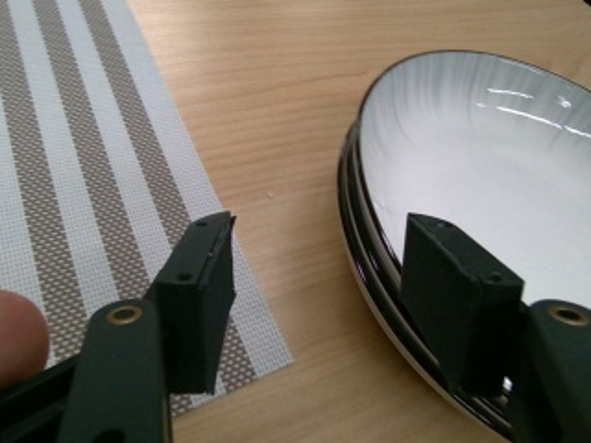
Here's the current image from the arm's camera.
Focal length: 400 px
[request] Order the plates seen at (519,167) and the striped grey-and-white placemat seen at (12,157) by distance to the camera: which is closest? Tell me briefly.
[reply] That's the striped grey-and-white placemat.
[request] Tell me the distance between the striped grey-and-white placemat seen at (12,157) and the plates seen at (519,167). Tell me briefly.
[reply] The distance is about 237 millimeters.
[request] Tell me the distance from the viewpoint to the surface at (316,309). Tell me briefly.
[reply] 157 millimeters.
